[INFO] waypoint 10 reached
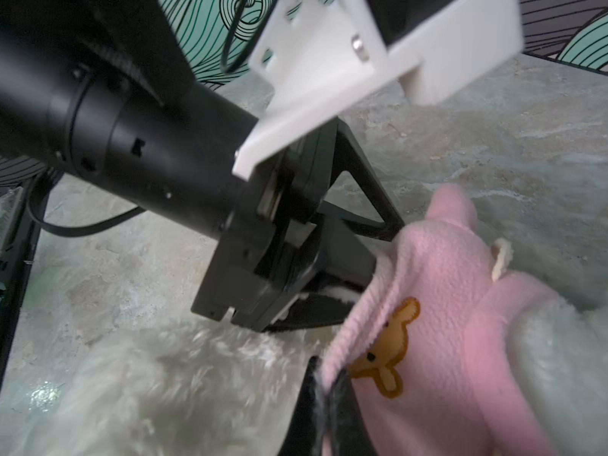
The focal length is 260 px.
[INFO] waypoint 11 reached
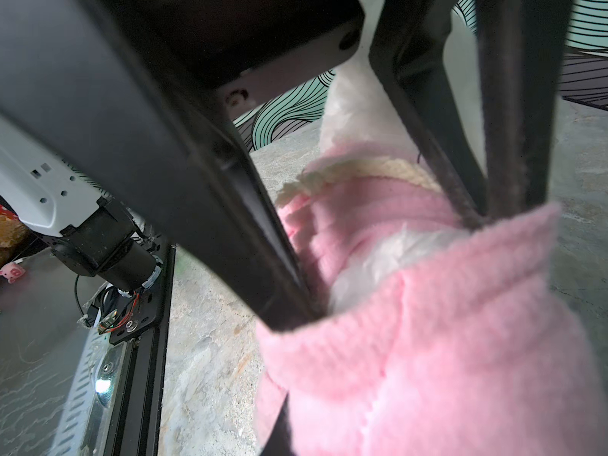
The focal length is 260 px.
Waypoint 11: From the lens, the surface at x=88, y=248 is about 35.2 centimeters away.
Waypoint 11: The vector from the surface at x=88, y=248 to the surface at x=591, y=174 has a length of 64.1 centimeters.
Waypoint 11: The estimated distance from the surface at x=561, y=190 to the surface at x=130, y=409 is 57.2 centimeters.
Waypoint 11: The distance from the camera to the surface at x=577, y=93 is 39.3 centimeters.
